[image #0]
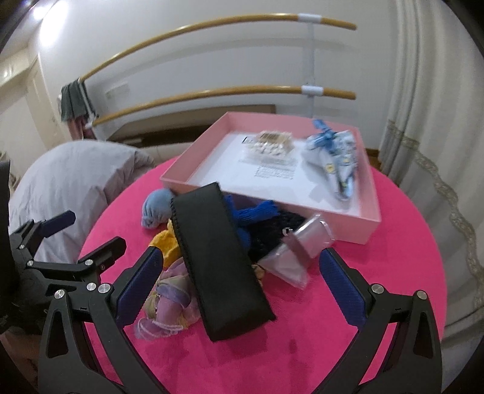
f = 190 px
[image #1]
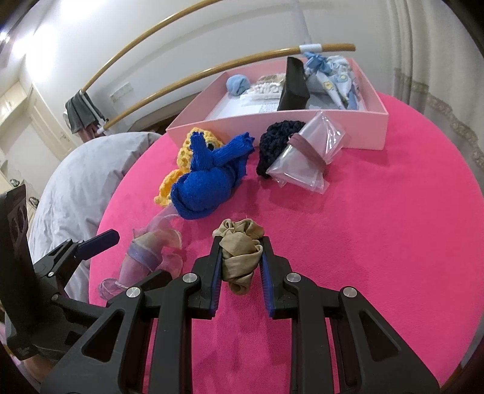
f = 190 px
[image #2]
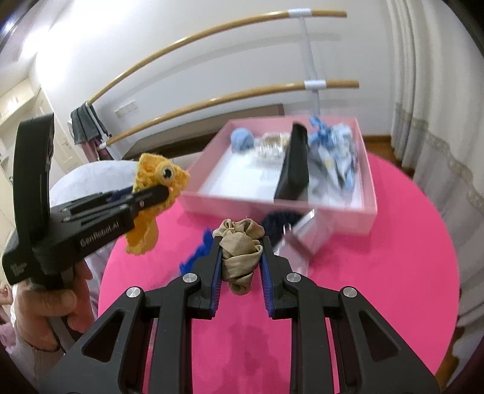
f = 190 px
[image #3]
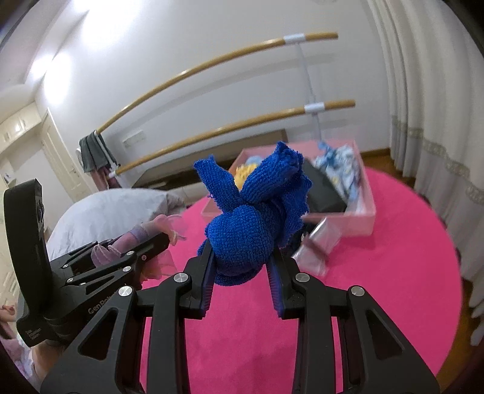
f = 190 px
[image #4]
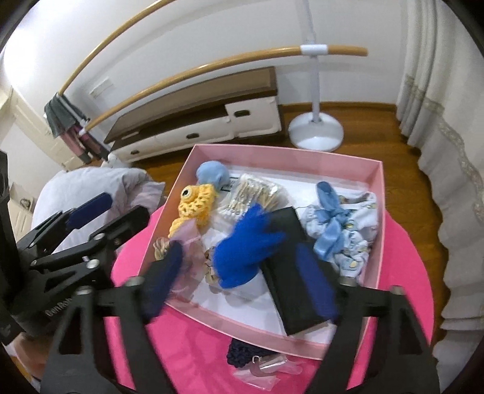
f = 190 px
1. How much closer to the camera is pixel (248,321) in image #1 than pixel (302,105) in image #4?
94.9 cm
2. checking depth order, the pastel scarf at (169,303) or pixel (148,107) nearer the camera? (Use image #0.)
The pastel scarf at (169,303)
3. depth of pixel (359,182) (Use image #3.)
25.8 cm
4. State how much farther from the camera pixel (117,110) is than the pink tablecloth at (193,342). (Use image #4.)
71.3 cm
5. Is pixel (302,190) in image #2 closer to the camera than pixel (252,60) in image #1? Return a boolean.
True
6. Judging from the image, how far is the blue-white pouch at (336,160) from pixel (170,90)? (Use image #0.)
127.7 cm
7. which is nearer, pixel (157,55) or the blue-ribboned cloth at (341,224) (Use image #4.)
The blue-ribboned cloth at (341,224)
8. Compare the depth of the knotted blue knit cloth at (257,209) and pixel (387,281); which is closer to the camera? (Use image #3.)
The knotted blue knit cloth at (257,209)
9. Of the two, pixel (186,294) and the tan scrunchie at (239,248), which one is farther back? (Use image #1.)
The tan scrunchie at (239,248)
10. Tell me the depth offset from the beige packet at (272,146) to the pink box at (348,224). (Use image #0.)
-12.4 cm
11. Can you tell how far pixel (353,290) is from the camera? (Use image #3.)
6.2 cm
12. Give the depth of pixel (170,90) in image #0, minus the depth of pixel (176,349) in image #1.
105.6 cm
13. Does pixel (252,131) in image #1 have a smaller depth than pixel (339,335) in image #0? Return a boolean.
False
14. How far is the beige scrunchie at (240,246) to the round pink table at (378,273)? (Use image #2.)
14.5 cm
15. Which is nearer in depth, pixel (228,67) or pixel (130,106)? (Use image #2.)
Pixel (228,67)
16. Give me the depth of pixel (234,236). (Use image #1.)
10.6 cm
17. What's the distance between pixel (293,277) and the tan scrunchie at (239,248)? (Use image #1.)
3.7 cm
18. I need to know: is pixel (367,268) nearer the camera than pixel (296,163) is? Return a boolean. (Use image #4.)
True
